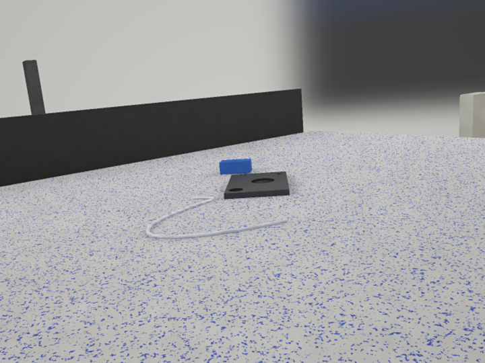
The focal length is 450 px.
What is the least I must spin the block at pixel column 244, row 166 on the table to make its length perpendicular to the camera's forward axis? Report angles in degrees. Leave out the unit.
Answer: 7
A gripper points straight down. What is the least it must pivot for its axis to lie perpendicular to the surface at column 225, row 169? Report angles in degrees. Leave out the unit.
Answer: 90
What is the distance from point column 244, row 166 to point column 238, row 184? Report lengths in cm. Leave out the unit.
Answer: 13.3
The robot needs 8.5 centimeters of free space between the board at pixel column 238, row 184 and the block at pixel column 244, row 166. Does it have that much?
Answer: No
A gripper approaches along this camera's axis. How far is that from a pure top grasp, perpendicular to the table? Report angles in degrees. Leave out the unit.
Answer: 78
